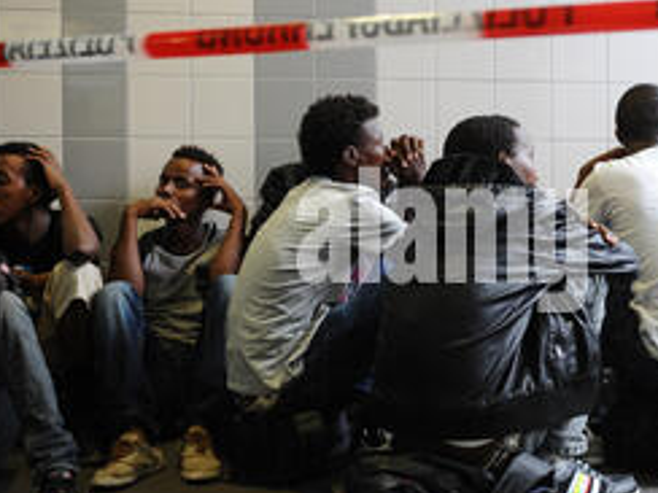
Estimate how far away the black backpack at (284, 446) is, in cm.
233.0
